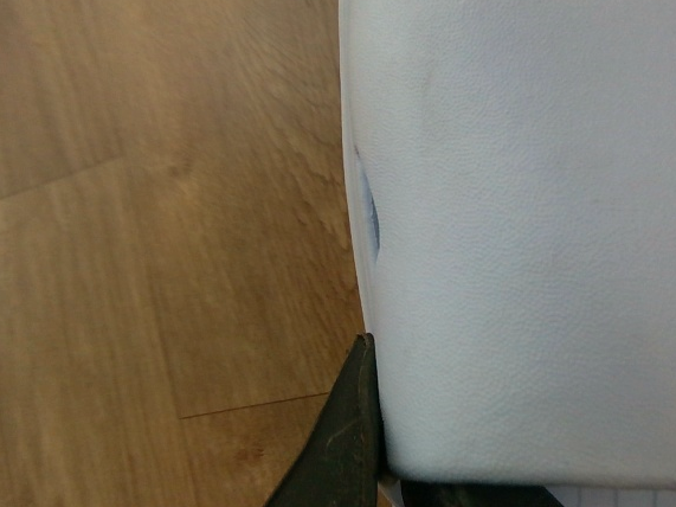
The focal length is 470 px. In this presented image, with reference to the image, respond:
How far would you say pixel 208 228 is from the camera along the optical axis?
21.0 cm

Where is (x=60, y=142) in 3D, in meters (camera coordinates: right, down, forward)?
(-0.135, -0.054, 0.229)

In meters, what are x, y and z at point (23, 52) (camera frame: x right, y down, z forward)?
(-0.157, -0.100, 0.234)

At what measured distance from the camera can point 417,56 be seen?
6.7 cm

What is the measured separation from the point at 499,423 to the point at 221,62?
0.193 metres

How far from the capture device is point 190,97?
21.0cm

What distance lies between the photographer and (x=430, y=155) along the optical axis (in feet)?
0.215

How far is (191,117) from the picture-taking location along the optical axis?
0.210 meters

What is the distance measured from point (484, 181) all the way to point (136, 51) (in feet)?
0.681

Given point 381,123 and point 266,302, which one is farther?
point 266,302

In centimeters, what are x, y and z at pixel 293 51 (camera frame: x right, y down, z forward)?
(-1.9, -8.4, 19.6)

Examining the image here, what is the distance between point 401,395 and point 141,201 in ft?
0.611

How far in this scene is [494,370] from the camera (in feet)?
0.201

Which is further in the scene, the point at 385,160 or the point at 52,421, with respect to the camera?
the point at 52,421

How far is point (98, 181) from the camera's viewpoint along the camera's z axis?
0.225 m

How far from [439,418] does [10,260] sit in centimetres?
25.4

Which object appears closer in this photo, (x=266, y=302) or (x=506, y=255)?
(x=506, y=255)

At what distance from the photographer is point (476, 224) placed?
2.48 inches

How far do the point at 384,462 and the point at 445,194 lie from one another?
1.60 inches

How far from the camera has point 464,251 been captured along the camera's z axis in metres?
0.063

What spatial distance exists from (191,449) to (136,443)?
29 mm
